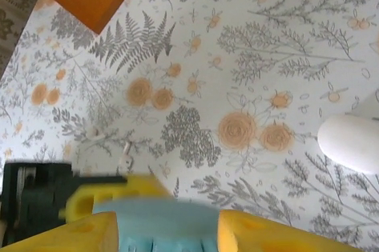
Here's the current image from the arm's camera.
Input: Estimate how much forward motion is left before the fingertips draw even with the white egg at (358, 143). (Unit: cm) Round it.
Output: Looks like 14 centimeters.
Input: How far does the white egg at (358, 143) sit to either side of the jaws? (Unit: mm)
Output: It comes to 154 millimeters to the right.
